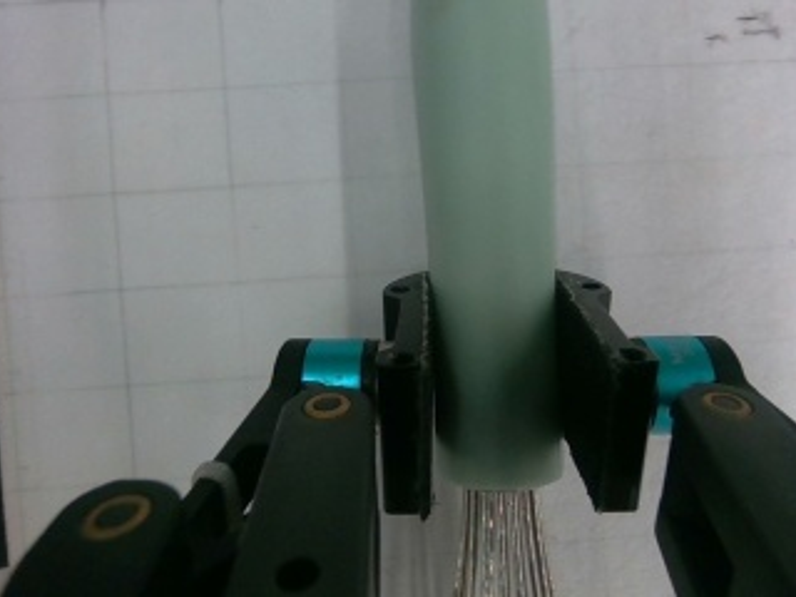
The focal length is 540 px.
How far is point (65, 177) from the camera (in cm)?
10.9
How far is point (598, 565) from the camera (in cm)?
11.5
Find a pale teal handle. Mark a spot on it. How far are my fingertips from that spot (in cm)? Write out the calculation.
Where the fingertips would meet: at (477, 329), depth ≈ 11.2 cm
Pale teal handle: at (481, 38), depth ≈ 7.9 cm
Ahead = object depth - fingertip depth = 7.9 - 11.2 = -3.3 cm
Right of the fingertips ≈ -0.2 cm
Down from the fingertips ≈ -4.5 cm
Distance = √(ahead² + right² + down²) = √((-3.3)² + (-0.2)² + (-4.5)²) = 5.6 cm
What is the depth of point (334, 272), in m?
0.112
